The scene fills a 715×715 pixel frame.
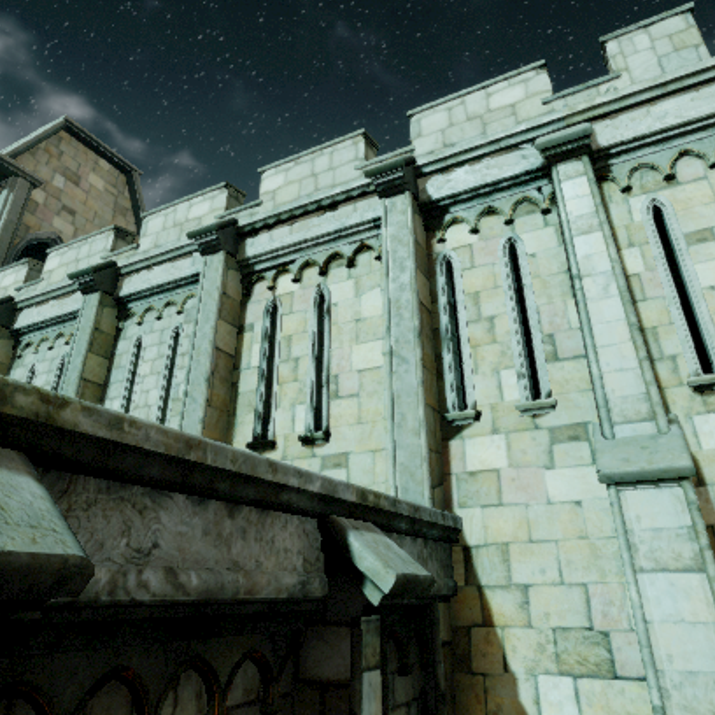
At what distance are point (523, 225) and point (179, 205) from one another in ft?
24.3

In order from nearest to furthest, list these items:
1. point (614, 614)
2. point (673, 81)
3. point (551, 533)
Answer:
point (614, 614), point (551, 533), point (673, 81)

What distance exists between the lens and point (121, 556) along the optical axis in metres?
2.93

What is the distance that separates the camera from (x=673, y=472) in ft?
18.5

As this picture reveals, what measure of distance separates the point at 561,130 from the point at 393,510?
5880mm

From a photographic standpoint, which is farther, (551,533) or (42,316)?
(42,316)

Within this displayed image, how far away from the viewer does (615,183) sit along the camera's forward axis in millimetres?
7442

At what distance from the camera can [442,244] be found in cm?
850

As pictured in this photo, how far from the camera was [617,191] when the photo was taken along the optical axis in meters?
7.40

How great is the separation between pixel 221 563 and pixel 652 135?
24.0ft

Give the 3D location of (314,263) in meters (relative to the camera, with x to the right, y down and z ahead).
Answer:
(-0.75, -1.68, 9.62)

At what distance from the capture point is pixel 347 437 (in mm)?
8253

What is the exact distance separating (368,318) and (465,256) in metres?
1.75

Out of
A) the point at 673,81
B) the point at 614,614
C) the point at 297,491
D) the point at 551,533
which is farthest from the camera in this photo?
the point at 673,81

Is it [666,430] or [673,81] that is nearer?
[666,430]

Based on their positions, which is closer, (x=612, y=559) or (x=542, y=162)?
(x=612, y=559)

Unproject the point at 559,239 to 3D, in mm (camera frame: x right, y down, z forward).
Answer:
(2815, -1676, 7610)

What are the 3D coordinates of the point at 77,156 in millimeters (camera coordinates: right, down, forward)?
(-9598, -6943, 18514)

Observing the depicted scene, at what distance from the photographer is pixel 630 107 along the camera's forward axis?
291 inches

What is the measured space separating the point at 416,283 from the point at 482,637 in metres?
4.25

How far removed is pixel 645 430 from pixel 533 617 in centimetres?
230

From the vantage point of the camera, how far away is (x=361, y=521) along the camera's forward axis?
495 cm

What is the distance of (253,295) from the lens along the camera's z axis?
33.1ft
